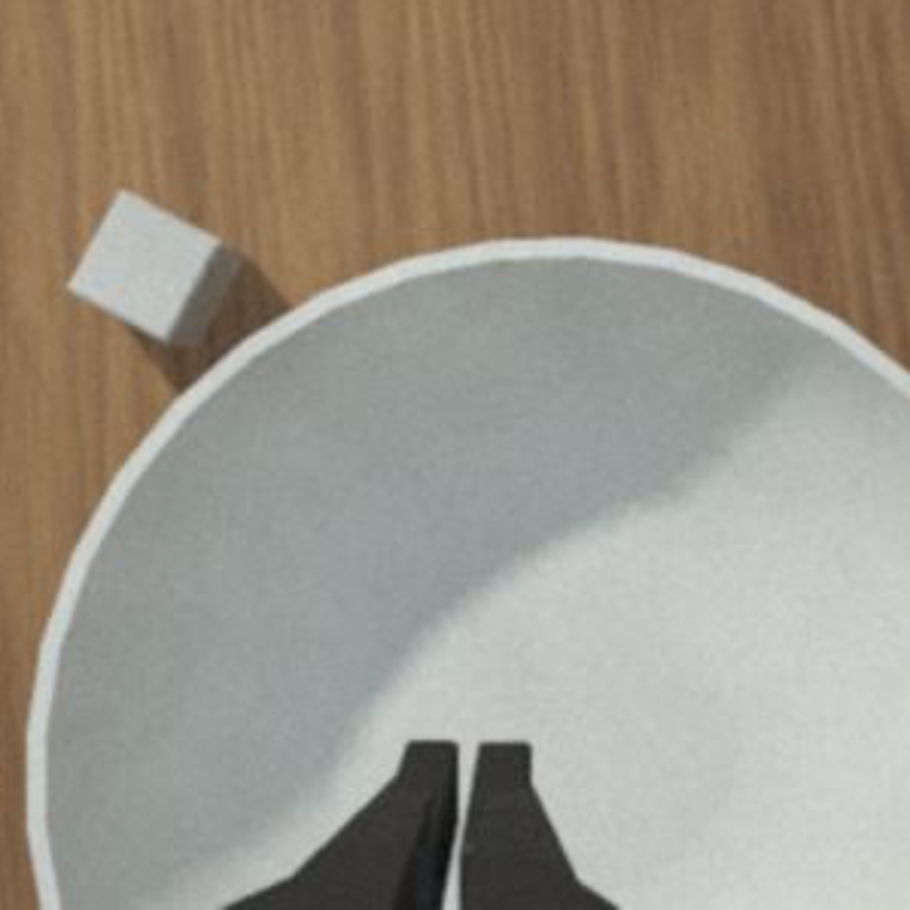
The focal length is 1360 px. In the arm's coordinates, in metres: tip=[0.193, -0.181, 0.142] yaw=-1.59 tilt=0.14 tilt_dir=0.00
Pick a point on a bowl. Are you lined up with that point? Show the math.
Bowl: pixel (567, 588)
Going straight down, the gripper lands at: (516, 613)
Offset right in the picture ≈ 0.010 m
Offset up in the picture ≈ 0.004 m
Picture right, in the arm's axes = (cos(yaw), sin(yaw)) = (cos(-1.59), sin(-1.59)) = (-0.019, -1.000)
Picture up, in the arm's axes = (-sin(yaw), cos(yaw)) = (1.000, -0.019)
Move = offset right × picture right + offset up × picture up = 0.010 × (-0.019, -1.000) + 0.004 × (1.000, -0.019) = (0.004, -0.010) m
Target = tip + move = (0.193, -0.181) + (0.004, -0.010) = (0.197, -0.191) m
Distance to move = √(0.004² + (-0.010)²) = 0.011 m
Lined up (within 0.02 m)? 0.011 < 0.02, so yes
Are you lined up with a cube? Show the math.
Cube: pixel (156, 272)
Going straight down, the gripper lands at: (516, 613)
Offset right in the picture ≈ -0.066 m
Offset up in the picture ≈ 0.064 m
Picture right, in the arm's axes = (cos(yaw), sin(yaw)) = (cos(-1.59), sin(-1.59)) = (-0.019, -1.000)
Picture up, in the arm's axes = (-sin(yaw), cos(yaw)) = (1.000, -0.019)
Move = offset right × picture right + offset up × picture up = -0.066 × (-0.019, -1.000) + 0.064 × (1.000, -0.019) = (0.065, 0.065) m
Target = tip + move = (0.193, -0.181) + (0.065, 0.065) = (0.258, -0.116) m
Distance to move = √(0.065² + 0.065²) = 0.092 m
Lined up (within 0.02 m)? 0.092 ≥ 0.02, so no
